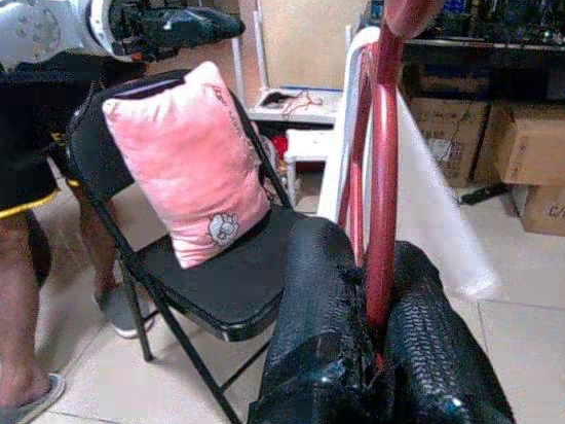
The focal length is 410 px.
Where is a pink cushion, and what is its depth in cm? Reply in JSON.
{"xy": [181, 138], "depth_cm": 78.8}
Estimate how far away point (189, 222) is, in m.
0.85
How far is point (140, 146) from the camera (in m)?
0.77
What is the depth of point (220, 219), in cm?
88.0
